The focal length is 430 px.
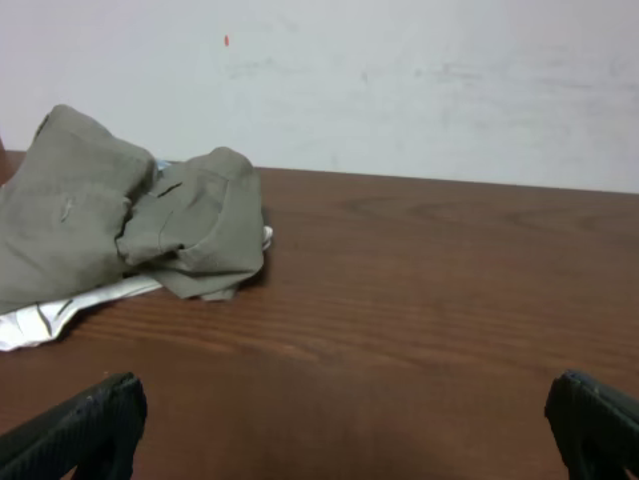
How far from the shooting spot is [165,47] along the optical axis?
1.855 ft

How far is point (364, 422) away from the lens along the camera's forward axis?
27.3 cm

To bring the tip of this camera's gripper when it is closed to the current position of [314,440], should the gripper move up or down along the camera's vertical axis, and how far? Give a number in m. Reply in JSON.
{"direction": "down", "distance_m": 0.088}

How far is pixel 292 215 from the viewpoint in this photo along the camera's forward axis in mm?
507

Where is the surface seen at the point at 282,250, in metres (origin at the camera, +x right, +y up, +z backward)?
(-0.037, -0.010, -0.444)

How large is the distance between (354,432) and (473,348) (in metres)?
0.120

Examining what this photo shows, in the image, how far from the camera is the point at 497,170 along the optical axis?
589 millimetres

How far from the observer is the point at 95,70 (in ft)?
1.947

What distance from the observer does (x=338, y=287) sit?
0.392m

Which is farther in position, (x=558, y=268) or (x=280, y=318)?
(x=558, y=268)

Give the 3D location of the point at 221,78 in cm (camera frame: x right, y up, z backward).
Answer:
(-12.8, 21.2, -57.6)

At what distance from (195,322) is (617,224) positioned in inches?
19.26

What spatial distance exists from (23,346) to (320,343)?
21.6cm

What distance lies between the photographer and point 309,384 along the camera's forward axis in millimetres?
298

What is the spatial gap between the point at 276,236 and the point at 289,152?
193 millimetres

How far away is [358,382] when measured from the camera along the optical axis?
30.0 cm

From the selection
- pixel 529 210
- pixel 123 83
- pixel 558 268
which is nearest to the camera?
pixel 558 268

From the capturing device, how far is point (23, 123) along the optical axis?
0.648 metres

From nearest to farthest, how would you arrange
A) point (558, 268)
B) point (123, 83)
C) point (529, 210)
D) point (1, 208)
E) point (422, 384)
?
1. point (422, 384)
2. point (1, 208)
3. point (558, 268)
4. point (529, 210)
5. point (123, 83)

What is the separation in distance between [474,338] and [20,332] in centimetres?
34.1

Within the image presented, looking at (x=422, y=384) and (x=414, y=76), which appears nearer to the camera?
(x=422, y=384)

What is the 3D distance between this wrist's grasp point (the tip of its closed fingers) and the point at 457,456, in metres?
0.199

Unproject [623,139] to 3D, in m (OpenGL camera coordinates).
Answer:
(0.403, 0.134, -0.542)

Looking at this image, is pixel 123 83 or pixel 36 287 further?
pixel 123 83

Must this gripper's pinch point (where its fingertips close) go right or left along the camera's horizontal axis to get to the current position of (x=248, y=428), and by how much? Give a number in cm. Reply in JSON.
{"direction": "left", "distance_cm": 4.9}

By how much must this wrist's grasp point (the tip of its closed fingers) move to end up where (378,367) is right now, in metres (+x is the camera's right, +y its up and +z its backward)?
(0.037, -0.058, -0.217)

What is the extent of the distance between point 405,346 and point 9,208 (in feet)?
1.042
